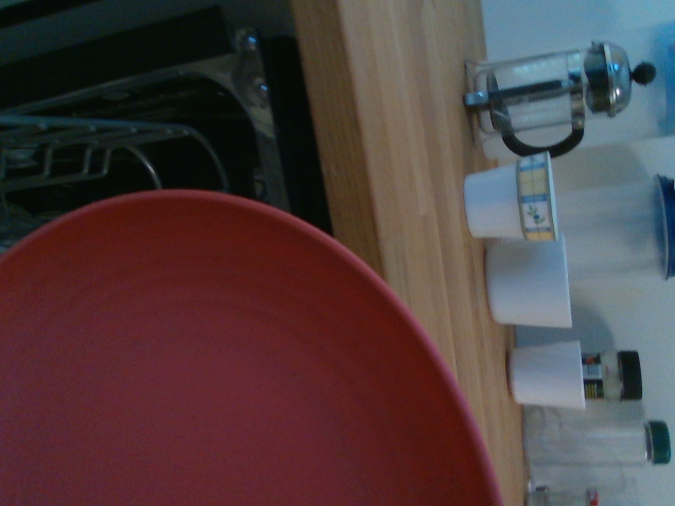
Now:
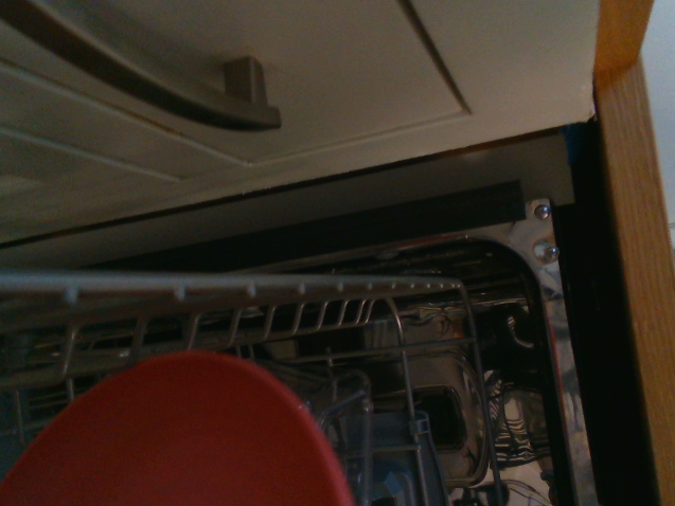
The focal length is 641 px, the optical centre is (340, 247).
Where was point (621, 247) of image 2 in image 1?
[309, 84]
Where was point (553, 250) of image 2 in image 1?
[263, 88]
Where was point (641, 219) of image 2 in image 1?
[327, 53]
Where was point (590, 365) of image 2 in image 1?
[305, 209]
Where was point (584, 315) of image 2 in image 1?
[296, 159]
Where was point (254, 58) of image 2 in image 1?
out of view
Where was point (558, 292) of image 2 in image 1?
[271, 136]
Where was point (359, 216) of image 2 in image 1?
[72, 50]
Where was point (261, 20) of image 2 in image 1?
out of view
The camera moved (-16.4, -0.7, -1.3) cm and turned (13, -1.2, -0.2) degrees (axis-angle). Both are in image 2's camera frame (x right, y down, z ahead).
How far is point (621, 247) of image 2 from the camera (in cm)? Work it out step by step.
Same point in image 1: (309, 84)
Lens distortion: small
Without the rotation = (309, 84) rotated by (-13, 1.2, 0.2) degrees = (324, 233)
Disparity in x = 324 - 621 = -297 px
Pixels from centre = 324 - 340 = -16 px
Depth = (focal length * move right - pixels from centre * move ahead) / disparity = (641 * (-16.4) - (-16) * (-1.3)) / (-297) = (-10512.4 - 20.8) / (-297) = -10533.2 / (-297) = 35.5 cm
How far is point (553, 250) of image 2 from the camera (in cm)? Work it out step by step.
Same point in image 1: (263, 88)
Lens distortion: small
Without the rotation = (263, 88) rotated by (-13, 1.2, 0.2) degrees = (279, 237)
Disparity in x = 279 - 553 = -274 px
Pixels from centre = 279 - 340 = -61 px
Depth = (focal length * move right - pixels from centre * move ahead) / disparity = (641 * (-16.4) - (-61) * (-1.3)) / (-274) = (-10512.4 - 79.3) / (-274) = -10591.7 / (-274) = 38.7 cm
